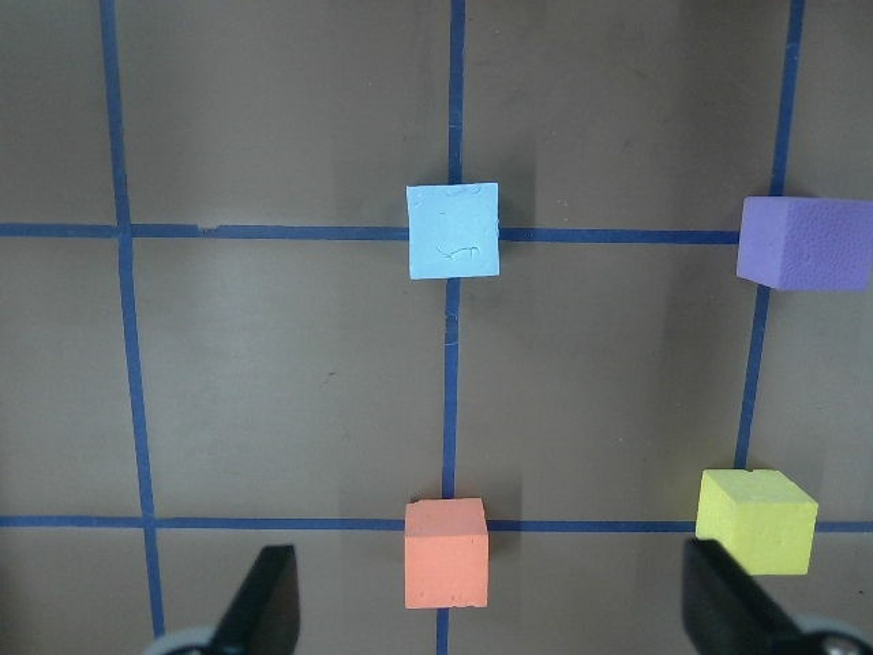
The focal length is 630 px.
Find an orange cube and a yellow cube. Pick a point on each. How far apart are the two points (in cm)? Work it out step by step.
Orange cube: at (446, 553), depth ≈ 46.6 cm
Yellow cube: at (753, 519), depth ≈ 46.2 cm
Difference in the image plane ≈ 22.6 cm
Depth difference = 46.6 − 46.2 = 0.4 cm
Distance = √(difference in the image plane² + depth difference²) = √(22.6² + 0.4²) = 22.6 cm
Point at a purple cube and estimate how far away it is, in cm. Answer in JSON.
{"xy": [805, 244], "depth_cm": 41.5}
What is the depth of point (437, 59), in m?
0.447
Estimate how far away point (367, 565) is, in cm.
53.3
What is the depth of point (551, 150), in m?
0.461
